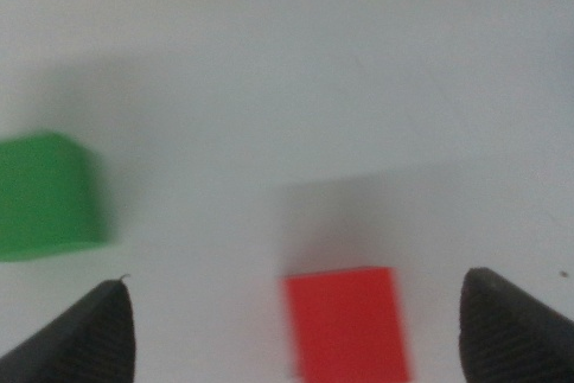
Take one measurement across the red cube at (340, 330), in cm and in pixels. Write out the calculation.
True span ~ 4.8 cm
Edge pixels: (293, 337), (402, 322)
Span in pixels = sqrt((402 - 293)**2 + (337 - 322)**2) = 110 px
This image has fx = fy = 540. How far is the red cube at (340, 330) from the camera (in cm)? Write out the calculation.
Distance = focal length * true span / span in pixels = 540 * 4.8 / 110 = 23.6 cm
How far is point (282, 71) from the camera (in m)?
0.301
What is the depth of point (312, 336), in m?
0.232
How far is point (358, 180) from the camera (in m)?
0.292
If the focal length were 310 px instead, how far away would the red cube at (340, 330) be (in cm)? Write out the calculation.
Distance = focal length * true span / span in pixels = 310 * 4.8 / 110 = 13.5 cm
